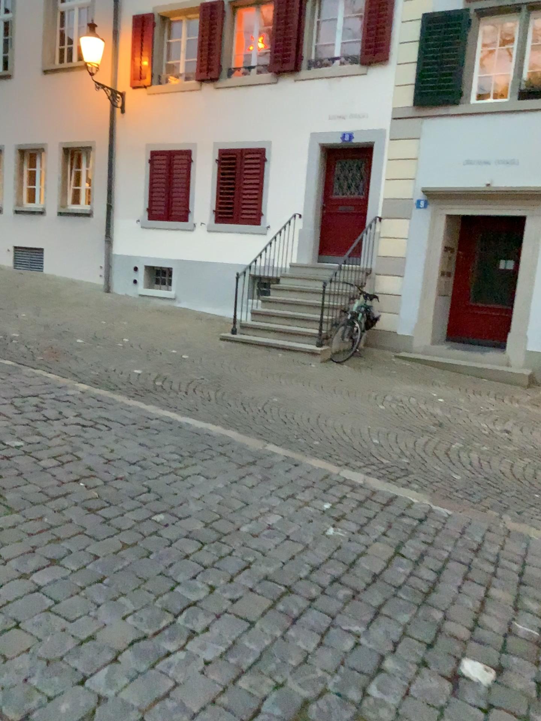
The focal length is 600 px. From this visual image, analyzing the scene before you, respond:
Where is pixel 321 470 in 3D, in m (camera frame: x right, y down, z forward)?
(0.38, 0.86, 4.36)

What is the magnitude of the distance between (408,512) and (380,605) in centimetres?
130

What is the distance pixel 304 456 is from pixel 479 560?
1.65m

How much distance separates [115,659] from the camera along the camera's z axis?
1.97 m

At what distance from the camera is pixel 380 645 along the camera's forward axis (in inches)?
90.0

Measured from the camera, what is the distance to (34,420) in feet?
14.3

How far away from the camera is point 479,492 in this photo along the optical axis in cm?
445

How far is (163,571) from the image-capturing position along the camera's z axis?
2.58 meters

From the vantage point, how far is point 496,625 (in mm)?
2594

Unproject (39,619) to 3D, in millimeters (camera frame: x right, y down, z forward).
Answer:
(-817, 949, 2123)

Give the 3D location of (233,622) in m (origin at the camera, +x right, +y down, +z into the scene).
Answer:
(-0.14, 1.03, 2.28)

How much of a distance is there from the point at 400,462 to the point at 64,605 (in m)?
3.19

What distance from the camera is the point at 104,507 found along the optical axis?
3125mm

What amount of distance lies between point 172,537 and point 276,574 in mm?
551

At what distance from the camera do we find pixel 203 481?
374 centimetres

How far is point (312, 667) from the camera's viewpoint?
82.0 inches

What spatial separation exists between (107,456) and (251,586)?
167 cm
